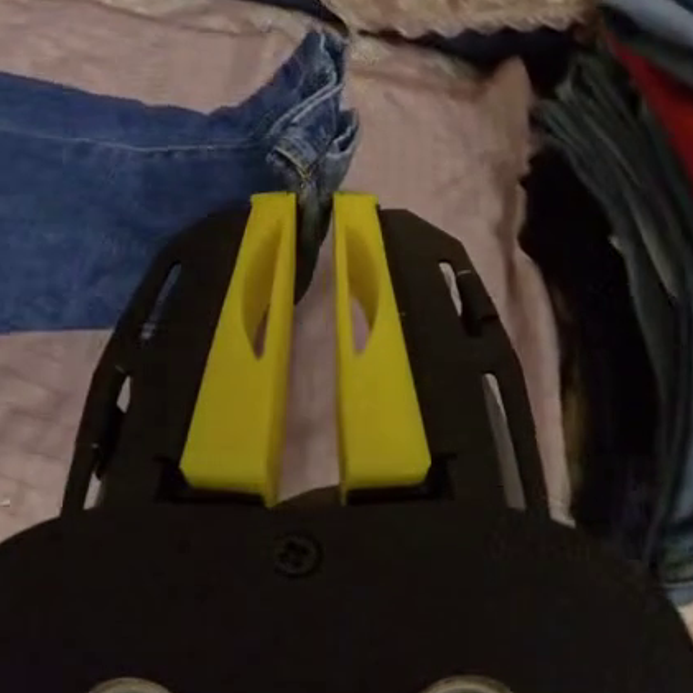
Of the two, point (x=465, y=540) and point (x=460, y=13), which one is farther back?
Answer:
point (x=460, y=13)
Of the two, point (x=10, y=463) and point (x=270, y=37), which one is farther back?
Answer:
point (x=270, y=37)
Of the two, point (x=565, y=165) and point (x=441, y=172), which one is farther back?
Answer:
point (x=441, y=172)
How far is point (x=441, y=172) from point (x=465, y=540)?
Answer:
40.7 centimetres
